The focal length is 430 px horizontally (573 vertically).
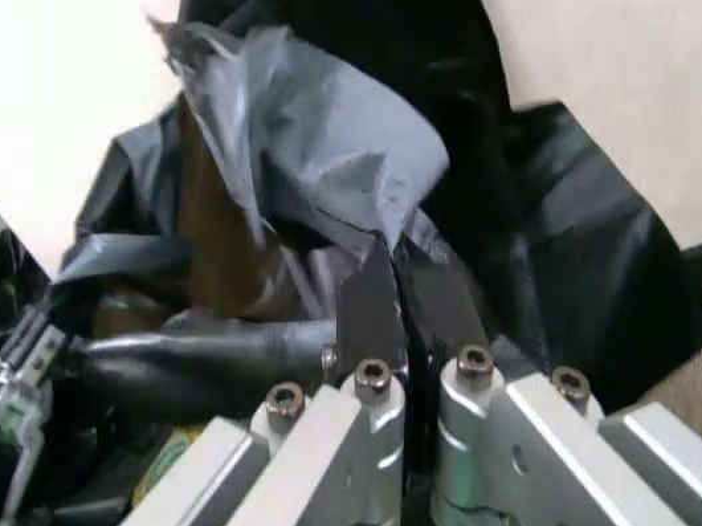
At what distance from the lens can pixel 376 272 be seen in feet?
0.400

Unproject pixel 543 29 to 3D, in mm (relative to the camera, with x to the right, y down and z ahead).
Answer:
(184, -168, 410)

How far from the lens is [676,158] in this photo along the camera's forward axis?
44.3cm

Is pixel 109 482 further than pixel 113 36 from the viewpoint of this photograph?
Yes

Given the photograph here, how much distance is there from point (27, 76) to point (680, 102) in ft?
2.442

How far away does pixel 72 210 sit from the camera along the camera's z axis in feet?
2.058

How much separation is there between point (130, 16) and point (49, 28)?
113mm

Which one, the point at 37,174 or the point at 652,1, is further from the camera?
the point at 37,174

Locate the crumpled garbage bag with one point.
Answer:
[311,121]

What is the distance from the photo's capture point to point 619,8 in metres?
0.389

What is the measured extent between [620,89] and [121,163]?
448 mm

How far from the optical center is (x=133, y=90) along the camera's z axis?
1.697 ft

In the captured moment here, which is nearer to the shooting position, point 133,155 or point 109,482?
point 133,155

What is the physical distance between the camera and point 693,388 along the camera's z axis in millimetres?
451

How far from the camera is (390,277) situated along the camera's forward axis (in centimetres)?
12.0

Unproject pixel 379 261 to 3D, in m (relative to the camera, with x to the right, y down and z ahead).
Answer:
(0.008, 0.000, 0.126)

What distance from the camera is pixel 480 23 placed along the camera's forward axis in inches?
14.05

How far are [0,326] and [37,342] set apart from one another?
2.329ft
